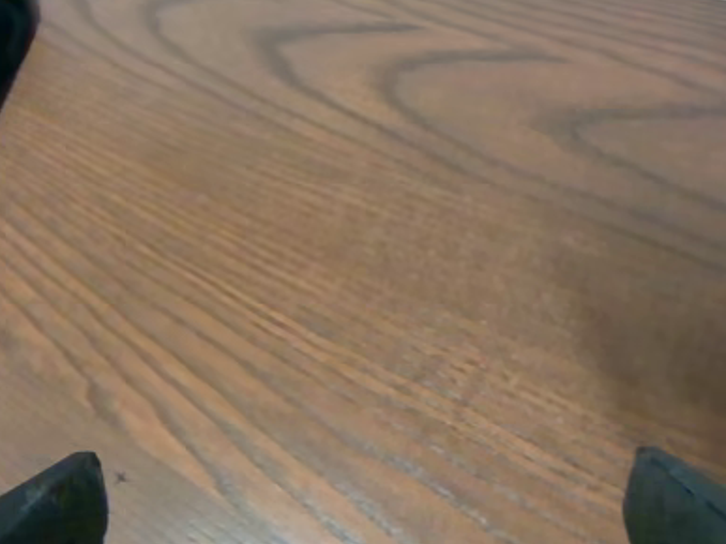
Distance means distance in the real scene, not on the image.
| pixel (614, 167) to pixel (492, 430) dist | 144 millimeters |
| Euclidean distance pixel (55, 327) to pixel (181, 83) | 176 millimeters |
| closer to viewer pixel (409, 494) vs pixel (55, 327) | pixel (409, 494) |
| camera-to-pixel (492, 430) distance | 265 millimeters |
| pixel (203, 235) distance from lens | 347 millimeters |
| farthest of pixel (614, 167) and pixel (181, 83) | pixel (181, 83) |
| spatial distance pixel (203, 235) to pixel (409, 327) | 134 millimeters |
